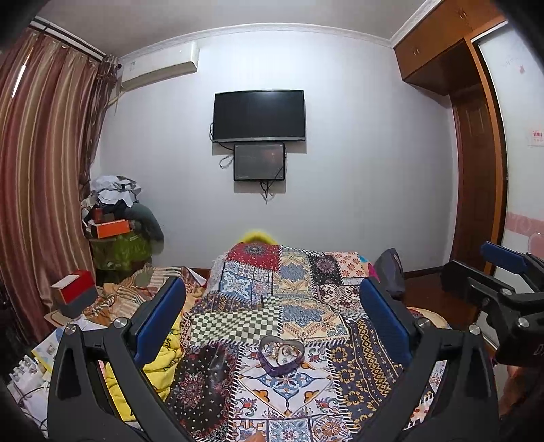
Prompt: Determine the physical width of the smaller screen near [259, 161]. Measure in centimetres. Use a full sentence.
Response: For the smaller screen near [259, 161], the width is 38.0cm.

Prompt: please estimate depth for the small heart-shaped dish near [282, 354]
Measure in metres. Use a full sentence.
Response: Measured from the camera, the small heart-shaped dish near [282, 354] is 0.374m away.

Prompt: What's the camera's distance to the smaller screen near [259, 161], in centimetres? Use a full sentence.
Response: Looking through the camera, the smaller screen near [259, 161] is about 151.6cm away.

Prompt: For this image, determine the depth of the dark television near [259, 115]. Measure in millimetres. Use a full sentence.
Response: Seen from the camera, the dark television near [259, 115] lies at a depth of 1460mm.

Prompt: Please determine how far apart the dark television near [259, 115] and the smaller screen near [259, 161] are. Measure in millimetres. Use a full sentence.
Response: The distance of the dark television near [259, 115] from the smaller screen near [259, 161] is about 370mm.

